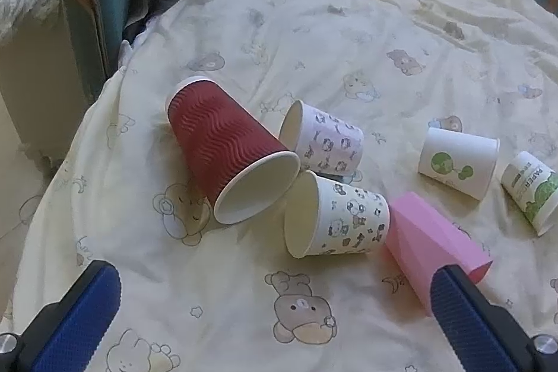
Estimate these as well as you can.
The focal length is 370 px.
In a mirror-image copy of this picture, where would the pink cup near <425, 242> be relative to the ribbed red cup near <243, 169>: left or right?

Left

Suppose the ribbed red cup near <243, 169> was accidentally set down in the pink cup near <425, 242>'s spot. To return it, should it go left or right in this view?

Left

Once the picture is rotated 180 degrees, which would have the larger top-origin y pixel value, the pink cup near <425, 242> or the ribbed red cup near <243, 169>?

The ribbed red cup

